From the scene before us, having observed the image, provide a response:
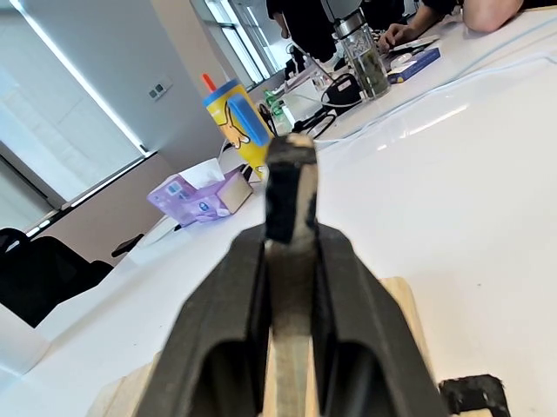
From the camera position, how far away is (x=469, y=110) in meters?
0.337

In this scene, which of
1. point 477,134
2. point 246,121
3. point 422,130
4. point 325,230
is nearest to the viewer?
point 325,230

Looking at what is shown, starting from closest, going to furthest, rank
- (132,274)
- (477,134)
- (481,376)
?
1. (481,376)
2. (477,134)
3. (132,274)

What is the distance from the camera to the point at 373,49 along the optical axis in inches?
22.97

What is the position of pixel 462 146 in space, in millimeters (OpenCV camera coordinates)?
(193, -80, 286)

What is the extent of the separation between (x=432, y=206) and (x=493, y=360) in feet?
0.461

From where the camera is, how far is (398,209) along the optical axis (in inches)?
10.29

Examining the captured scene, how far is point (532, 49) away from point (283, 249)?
0.532 meters

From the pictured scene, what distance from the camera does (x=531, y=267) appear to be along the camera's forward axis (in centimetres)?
15.2

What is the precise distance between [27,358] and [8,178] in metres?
1.637

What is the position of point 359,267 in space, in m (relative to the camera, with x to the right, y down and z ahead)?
(0.020, 0.013, 0.070)

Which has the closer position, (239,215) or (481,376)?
(481,376)

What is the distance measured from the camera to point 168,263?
0.526 m

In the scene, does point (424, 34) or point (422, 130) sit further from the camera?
point (424, 34)

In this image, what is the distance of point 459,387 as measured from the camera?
127 millimetres

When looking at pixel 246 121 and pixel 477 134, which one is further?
pixel 246 121

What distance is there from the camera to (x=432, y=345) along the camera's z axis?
150 mm

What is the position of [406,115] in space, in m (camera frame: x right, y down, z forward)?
(0.205, -0.174, 0.441)

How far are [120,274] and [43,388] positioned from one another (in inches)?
11.72

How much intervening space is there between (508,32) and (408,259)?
1.861 ft

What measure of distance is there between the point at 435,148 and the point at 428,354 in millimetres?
249

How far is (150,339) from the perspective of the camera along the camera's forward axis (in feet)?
1.077

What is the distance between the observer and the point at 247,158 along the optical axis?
0.542 meters
